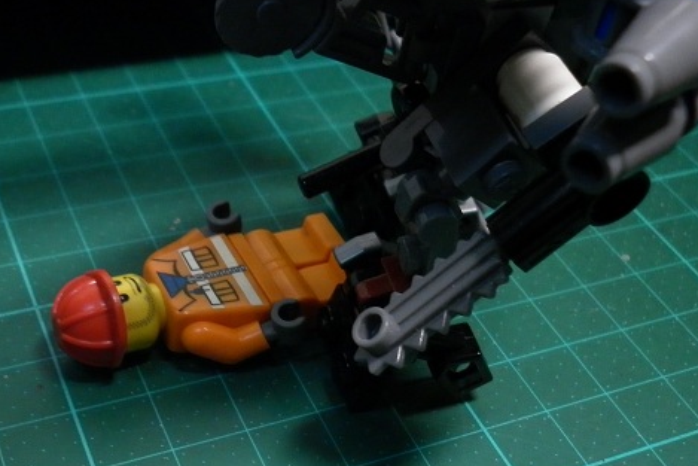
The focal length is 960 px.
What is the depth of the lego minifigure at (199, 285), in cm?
13.4
